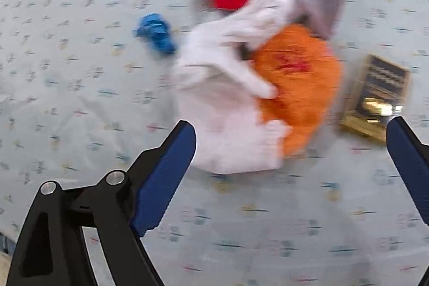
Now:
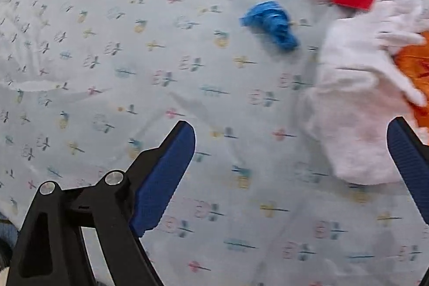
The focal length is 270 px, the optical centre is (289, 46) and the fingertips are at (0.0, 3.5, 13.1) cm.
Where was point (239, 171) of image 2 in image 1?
[122, 158]
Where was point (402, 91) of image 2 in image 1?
[240, 83]
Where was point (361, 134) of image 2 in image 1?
[208, 125]
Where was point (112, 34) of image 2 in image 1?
[44, 52]
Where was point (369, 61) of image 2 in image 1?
[210, 58]
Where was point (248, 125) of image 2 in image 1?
[130, 119]
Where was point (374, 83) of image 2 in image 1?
[203, 76]
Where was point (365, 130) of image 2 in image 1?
[211, 122]
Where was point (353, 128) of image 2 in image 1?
[200, 120]
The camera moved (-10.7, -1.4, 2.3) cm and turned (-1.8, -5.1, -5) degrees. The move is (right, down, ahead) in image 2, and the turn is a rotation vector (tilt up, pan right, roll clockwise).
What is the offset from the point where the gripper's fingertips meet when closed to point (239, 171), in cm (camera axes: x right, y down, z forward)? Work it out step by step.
Match in image 1: (122, 158)
Lens distortion: too large to triangulate
Depth by eye: about 19.7 cm
Right of the camera: about -4.0 cm
Down from the camera: about 10.0 cm
From the fingertips = (right, down, depth) - fingertips = (-4.0, 10.0, 19.7) - (0.0, 3.5, 13.1) = (-4.0, 6.5, 6.6) cm
Between the fingers? no
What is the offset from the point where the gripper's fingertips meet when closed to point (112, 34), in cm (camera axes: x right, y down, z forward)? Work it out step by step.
Match in image 1: (44, 52)
Lens distortion: too large to triangulate
Depth by eye: about 25.5 cm
Right of the camera: about -19.8 cm
Down from the camera: about -1.3 cm
From the fingertips = (right, down, depth) - fingertips = (-19.8, -1.3, 25.5) - (0.0, 3.5, 13.1) = (-19.8, -4.8, 12.4) cm
Between the fingers? no
